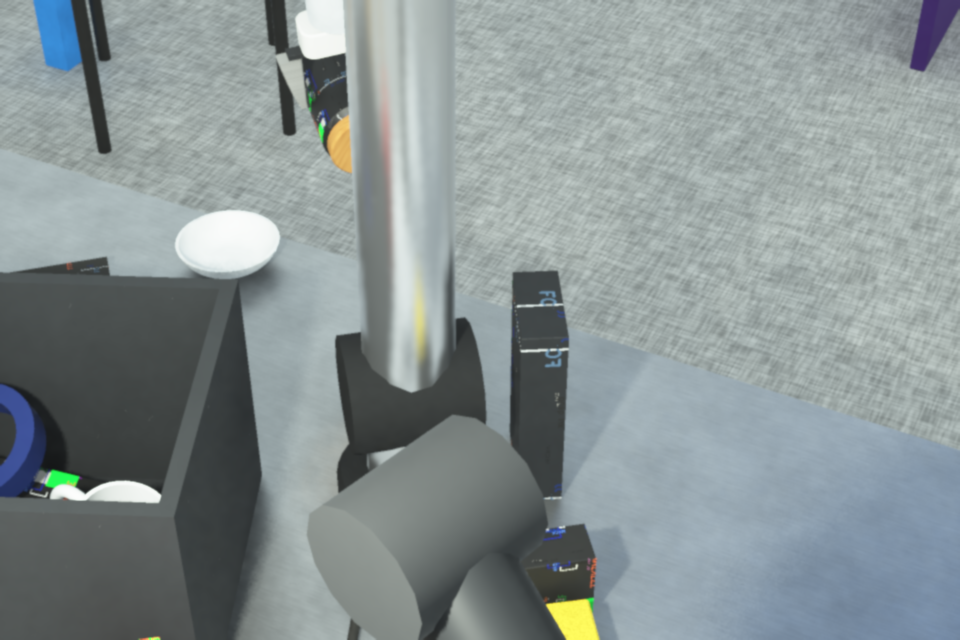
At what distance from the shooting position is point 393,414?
124.9cm

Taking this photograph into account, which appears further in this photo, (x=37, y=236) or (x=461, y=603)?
(x=37, y=236)

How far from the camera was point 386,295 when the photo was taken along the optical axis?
118.3cm

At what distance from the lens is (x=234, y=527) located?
127.3cm

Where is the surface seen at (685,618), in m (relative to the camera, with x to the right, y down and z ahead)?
(0.166, 0.241, 1.271)

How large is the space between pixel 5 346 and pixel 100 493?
172 mm

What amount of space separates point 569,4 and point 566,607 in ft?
8.80

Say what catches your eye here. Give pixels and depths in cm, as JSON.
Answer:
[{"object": "bowl", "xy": [227, 244], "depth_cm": 165.4}]

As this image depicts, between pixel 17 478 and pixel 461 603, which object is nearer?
pixel 461 603

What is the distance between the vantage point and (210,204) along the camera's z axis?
3.09 m

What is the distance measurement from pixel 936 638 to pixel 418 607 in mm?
713

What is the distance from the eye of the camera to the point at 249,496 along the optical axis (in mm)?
1337

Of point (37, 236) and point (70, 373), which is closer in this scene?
point (70, 373)

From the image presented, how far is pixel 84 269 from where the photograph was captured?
158.1cm

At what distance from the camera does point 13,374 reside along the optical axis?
1.32 metres

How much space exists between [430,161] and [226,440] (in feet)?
0.95

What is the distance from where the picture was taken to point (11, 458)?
49.03 inches

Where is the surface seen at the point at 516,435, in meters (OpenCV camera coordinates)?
(0.031, 0.099, 1.351)
